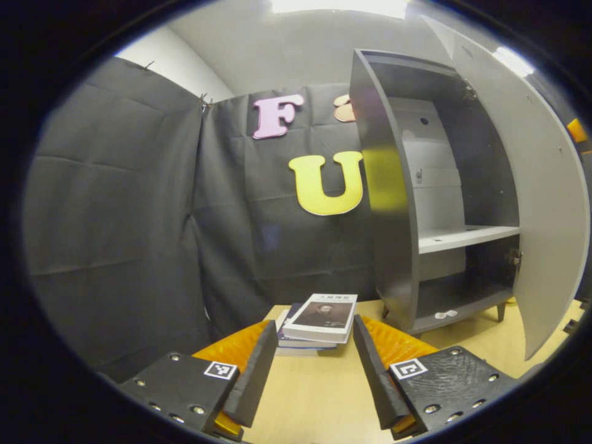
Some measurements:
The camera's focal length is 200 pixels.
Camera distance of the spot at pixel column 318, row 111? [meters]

0.940m

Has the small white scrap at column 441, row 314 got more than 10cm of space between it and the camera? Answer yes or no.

yes

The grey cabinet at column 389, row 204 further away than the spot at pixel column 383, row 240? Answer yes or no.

no

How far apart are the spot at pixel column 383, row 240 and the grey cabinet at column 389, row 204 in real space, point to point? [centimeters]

14.3cm

